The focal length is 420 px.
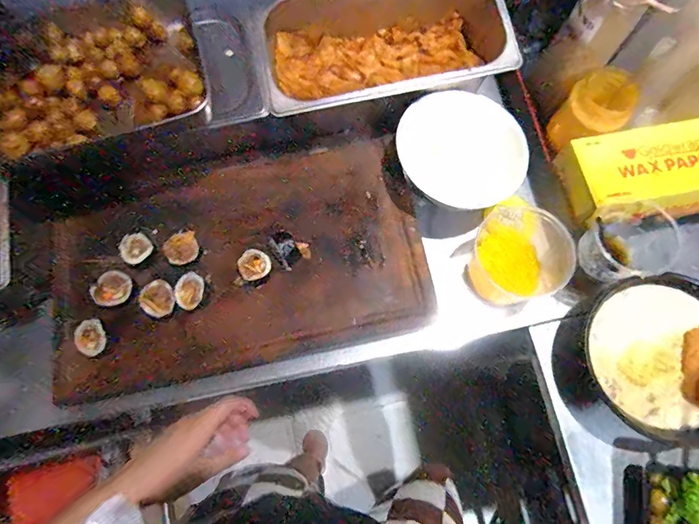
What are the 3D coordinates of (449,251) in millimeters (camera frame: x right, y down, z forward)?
(146, -15, 617)

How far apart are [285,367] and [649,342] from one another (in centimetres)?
45.6

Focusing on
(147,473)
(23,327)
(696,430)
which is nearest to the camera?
(147,473)

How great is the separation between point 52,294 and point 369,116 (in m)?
0.508

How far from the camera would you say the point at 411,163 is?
0.553 meters

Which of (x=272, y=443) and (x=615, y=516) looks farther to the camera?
(x=272, y=443)

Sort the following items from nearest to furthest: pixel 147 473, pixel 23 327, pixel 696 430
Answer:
1. pixel 147 473
2. pixel 696 430
3. pixel 23 327

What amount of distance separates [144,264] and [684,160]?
69.8 centimetres

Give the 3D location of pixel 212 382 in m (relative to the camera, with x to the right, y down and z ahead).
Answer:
(-0.181, 0.160, 0.562)

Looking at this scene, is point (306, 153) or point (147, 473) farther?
point (306, 153)

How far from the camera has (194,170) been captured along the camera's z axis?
58.0 centimetres

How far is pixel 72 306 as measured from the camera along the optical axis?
1.989 ft

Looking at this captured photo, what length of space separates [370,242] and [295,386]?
775 millimetres

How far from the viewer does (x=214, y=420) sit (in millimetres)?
433

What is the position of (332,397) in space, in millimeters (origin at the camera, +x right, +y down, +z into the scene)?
(-50, 403, 1258)

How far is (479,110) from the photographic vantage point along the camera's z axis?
55.9 cm

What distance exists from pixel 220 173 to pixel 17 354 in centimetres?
37.7

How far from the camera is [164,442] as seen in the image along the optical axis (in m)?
0.415

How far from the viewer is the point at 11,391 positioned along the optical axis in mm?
595

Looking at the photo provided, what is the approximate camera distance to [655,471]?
0.510 metres

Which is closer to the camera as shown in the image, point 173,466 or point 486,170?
point 173,466

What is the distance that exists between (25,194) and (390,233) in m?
0.449

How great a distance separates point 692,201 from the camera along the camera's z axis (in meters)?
0.535
